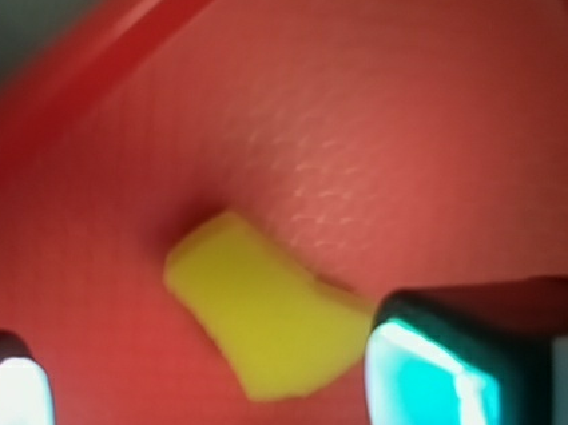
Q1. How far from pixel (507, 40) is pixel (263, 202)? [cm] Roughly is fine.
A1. About 10 cm.

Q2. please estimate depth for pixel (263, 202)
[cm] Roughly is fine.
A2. About 14 cm.

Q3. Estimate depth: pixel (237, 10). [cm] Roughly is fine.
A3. About 13 cm.

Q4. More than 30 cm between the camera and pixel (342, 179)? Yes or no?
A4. No.

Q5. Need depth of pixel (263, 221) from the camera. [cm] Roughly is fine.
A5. About 14 cm.

